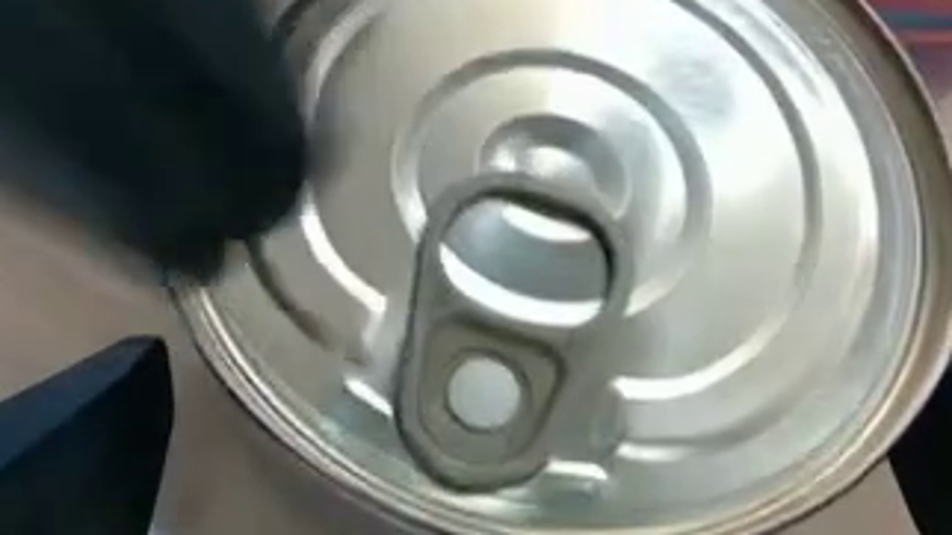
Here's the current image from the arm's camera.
what's the side-to-side gap from the fingers to the dark blurred bar at (78, 51)
[centimeters] Roughly is fine.
My estimate is 3 cm to the left.

Gripper frame: the dark blurred bar at (78, 51)'s up/down offset from the tool axis? [centimeters] Roughly is fine.
Moving 5 cm up aligns it.

